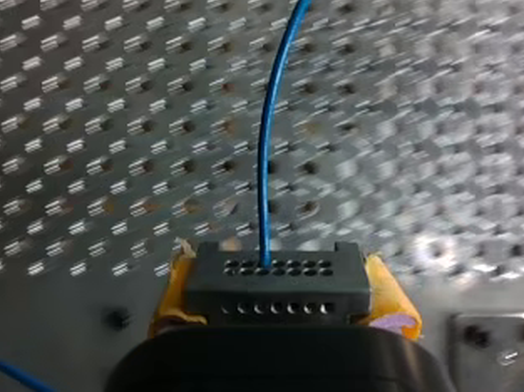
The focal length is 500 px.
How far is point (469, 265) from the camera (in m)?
0.244
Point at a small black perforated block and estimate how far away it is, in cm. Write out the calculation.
Pixel: (310, 290)
Endpoints: (186, 283), (369, 283)
Span in pixels = 369 − 186 = 183 px
Actual span ≈ 4.2 cm
Depth = focal length × actual span / span in pixels = 500 × 4.2 / 183 = 11.5 cm
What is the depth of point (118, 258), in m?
0.242
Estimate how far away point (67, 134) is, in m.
0.242
